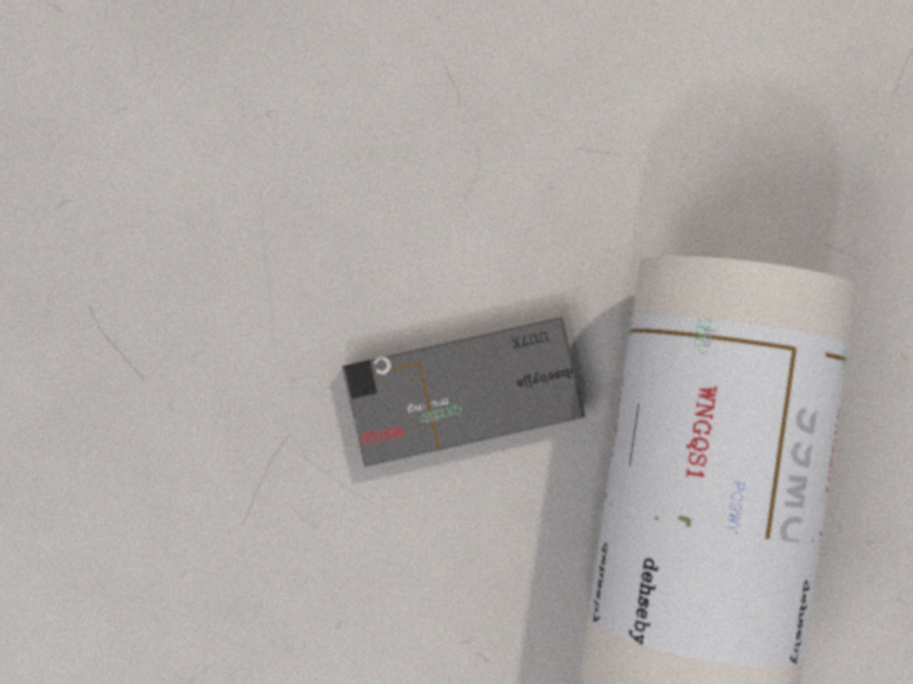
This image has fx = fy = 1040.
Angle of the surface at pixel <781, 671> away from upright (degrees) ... 53 deg
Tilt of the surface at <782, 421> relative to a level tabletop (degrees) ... 14 deg
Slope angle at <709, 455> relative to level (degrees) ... 20 deg
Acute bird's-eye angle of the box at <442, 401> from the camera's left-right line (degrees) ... 13 deg
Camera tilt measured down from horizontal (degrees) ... 89 deg
